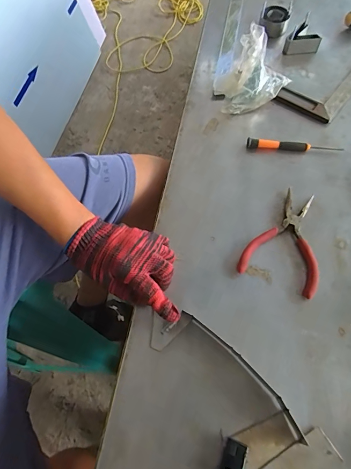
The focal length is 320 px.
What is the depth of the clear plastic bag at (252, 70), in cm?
53.0
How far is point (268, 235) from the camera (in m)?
0.43
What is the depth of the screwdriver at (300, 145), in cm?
50.5
